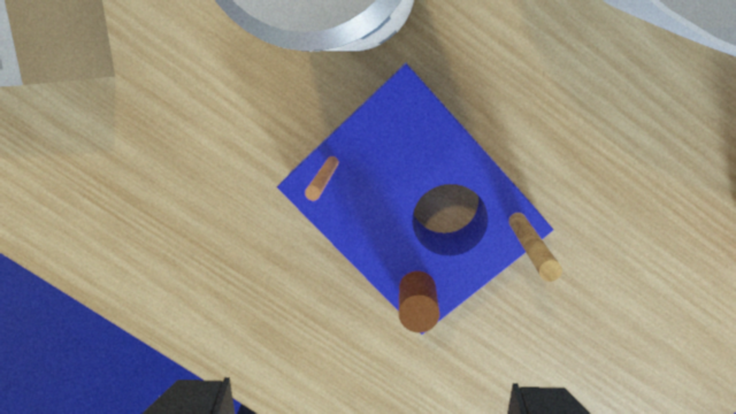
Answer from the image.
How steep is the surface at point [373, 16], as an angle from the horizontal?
45°
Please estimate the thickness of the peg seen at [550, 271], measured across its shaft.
7 mm
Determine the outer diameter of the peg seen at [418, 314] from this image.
17 mm
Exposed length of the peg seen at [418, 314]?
26 mm
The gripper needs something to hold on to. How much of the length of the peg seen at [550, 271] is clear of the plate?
56 mm
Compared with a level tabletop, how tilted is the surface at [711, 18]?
0°
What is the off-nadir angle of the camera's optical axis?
16°
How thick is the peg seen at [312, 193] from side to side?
5 mm
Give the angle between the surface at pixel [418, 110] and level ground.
0°
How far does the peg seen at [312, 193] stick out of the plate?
54 mm
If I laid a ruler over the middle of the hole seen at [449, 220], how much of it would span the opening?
32 mm
